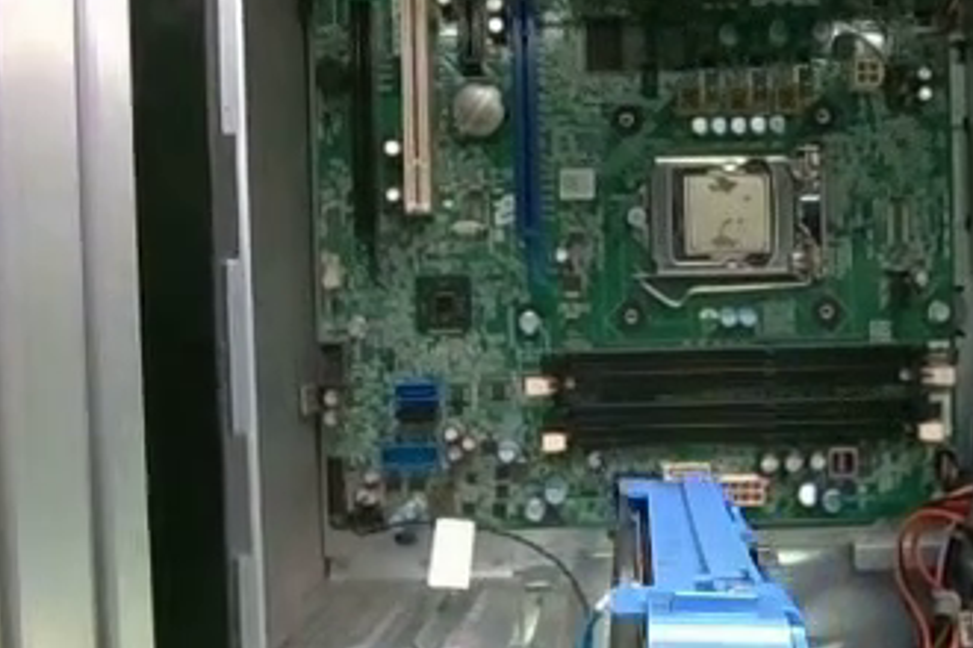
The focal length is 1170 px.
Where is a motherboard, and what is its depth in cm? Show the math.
Location: (638, 222)
Edges: (316, 212), (952, 206)
Size in pixels = sqrt((952 - 316)^2 + (212 - 206)^2) = 636 px
Physical size: about 24.4 cm
Depth = focal length * physical size / size in pixels = 1170 * 24.4 / 636 = 44.9 cm
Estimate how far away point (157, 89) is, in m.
0.29
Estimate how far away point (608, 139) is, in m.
0.45
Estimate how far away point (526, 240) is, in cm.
44.6
